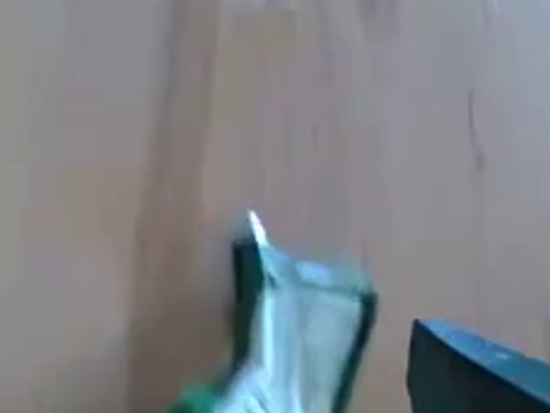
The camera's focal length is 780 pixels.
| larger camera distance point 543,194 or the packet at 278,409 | Point 543,194 |
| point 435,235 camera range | 165mm |
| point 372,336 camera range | 154mm |
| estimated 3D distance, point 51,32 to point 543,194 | 107mm |
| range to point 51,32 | 156mm |
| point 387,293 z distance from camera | 158mm |
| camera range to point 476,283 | 164mm |
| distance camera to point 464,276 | 164mm |
